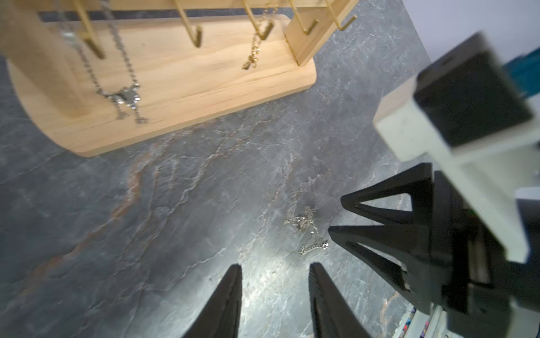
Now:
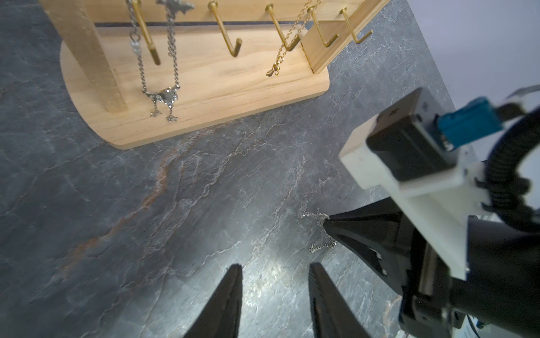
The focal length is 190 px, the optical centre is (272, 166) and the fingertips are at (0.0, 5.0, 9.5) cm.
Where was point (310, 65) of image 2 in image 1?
[294, 57]
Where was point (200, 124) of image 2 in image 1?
[174, 125]
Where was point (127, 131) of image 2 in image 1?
[90, 136]
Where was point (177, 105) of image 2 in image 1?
[147, 106]
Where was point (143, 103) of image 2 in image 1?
[107, 105]
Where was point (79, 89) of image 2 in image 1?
[28, 92]
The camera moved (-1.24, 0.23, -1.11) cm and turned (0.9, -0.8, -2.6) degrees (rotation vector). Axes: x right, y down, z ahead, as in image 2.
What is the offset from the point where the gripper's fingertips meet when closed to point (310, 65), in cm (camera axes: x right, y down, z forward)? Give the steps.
Match in image 1: (294, 57)
Lens distortion: small
Corrected for the turn = (294, 57) rotated by (-0.9, 0.8, 2.6) degrees = (301, 62)
Shift in x = 301 - 310 = -9 px, too small to triangulate
Depth ≈ 23.8 cm
Right of the camera ≈ 4.7 cm
Down from the camera ≈ -11.9 cm
From the fingertips = (right, down, depth) - fingertips = (4.7, -11.9, 23.8) - (0.0, 5.0, 9.5) = (4.7, -16.9, 14.3) cm
Between the fingers? no
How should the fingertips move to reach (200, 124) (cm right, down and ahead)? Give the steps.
Match in image 1: (174, 125)
Lens distortion: small
Corrected for the turn = (174, 125) rotated by (-0.9, 0.8, 2.6) degrees = (180, 124)
Shift in x = 180 - 200 = -20 px
Pixels from centre = 180 - 272 = -92 px
Depth = (focal length · move right - pixels from centre · move ahead) / shift = (190 · (-1.24) - (-92) · (-1.11)) / (-20) = (-235.6 - 102.12) / (-20) = -337.72 / (-20) = 16.9 cm
Right of the camera ≈ -6.4 cm
Down from the camera ≈ -3.5 cm
From the fingertips = (right, down, depth) - fingertips = (-6.4, -3.5, 16.9) - (0.0, 5.0, 9.5) = (-6.4, -8.5, 7.4) cm
Between the fingers? no
